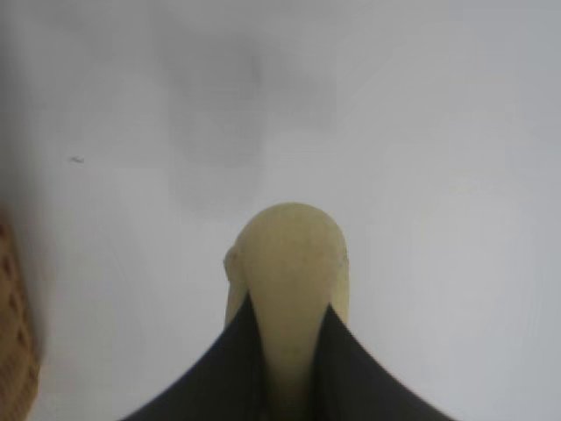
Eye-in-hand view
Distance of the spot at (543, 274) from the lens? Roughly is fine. Its depth is about 0.22 m.
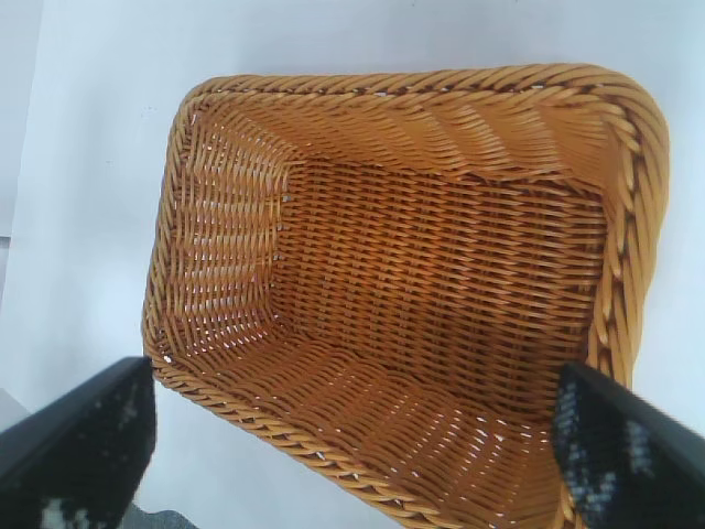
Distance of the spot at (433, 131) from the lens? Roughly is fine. Its depth is about 0.28 m.
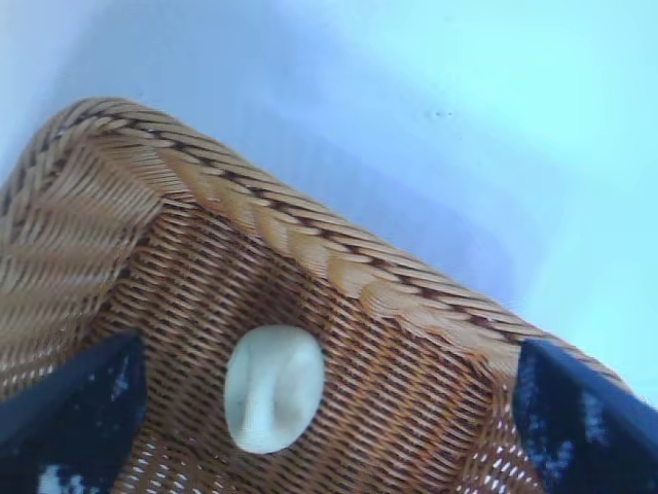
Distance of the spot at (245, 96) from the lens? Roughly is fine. Its depth is about 0.29 m.
